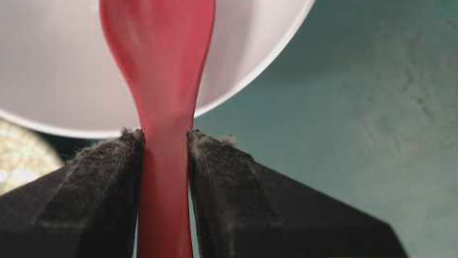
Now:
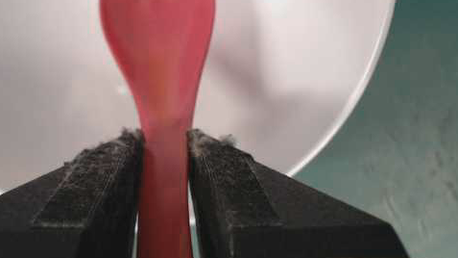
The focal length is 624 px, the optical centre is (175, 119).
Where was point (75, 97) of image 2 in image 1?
[57, 17]
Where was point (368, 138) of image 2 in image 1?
[340, 56]
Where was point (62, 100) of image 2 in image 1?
[45, 20]
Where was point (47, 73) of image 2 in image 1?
out of view
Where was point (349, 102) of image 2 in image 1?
[301, 5]
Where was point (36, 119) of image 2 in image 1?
[20, 37]
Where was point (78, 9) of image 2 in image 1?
out of view
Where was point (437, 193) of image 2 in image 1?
[407, 108]
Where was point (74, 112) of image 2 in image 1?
[56, 31]
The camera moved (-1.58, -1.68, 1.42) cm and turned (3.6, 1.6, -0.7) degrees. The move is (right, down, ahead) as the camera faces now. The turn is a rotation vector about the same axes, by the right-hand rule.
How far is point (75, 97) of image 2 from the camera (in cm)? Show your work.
In image 1: (57, 17)
Lens distortion: small
Without the rotation = (57, 17) rotated by (-3.6, -1.6, 0.7) degrees = (41, 55)
Parallax in y = 55 - 97 = -42 px
Pixels from centre = 55 - 119 = -64 px
Depth = (focal length * move down - pixels from centre * move ahead) / parallax = (624 * (-1.68) - (-64) * 1.42) / (-42) = (-1048.32 - (-90.88)) / (-42) = -957.44 / (-42) = 22.8 cm
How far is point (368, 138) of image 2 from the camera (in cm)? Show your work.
In image 1: (340, 56)
Lens distortion: small
Without the rotation = (340, 56) rotated by (-3.6, -1.6, 0.7) degrees = (321, 98)
Parallax in x = 321 - 368 = -47 px
Pixels from centre = 321 - 175 = 146 px
Depth = (focal length * move right - pixels from centre * move ahead) / parallax = (624 * (-1.58) - 146 * 1.42) / (-47) = (-985.92 - 207.32) / (-47) = -1193.24 / (-47) = 25.4 cm
